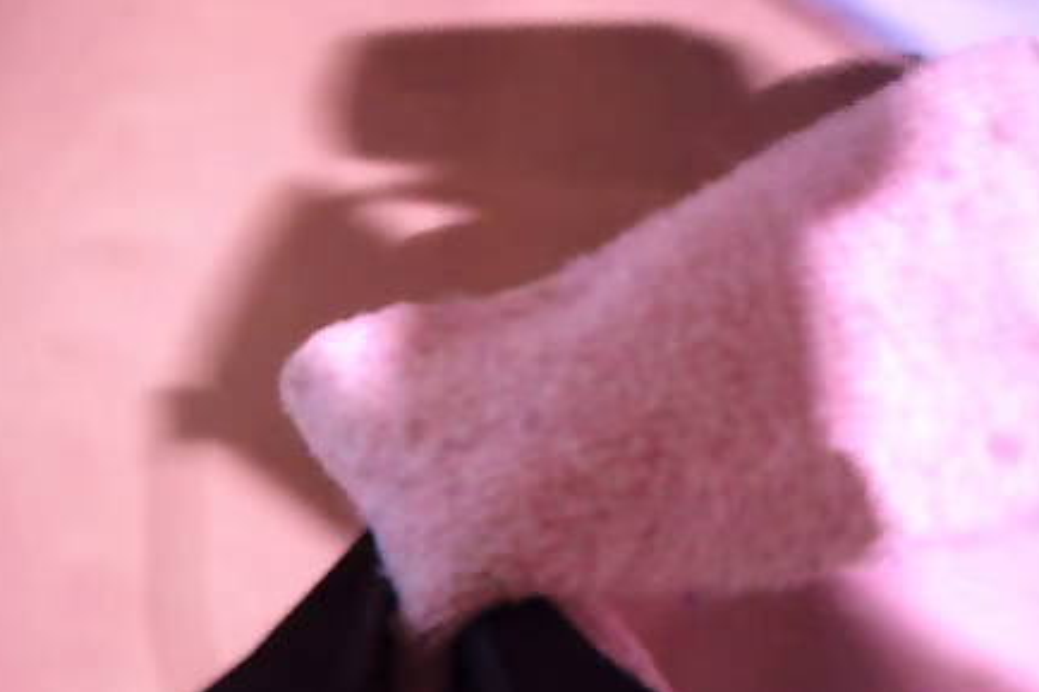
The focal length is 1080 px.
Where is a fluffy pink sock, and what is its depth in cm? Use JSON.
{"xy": [858, 350], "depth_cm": 13.6}
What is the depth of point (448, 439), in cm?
11.9
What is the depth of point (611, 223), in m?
0.241
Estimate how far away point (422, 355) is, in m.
0.133
